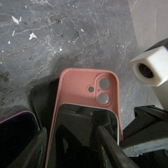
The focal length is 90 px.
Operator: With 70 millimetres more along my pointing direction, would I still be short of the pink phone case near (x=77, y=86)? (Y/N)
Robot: N
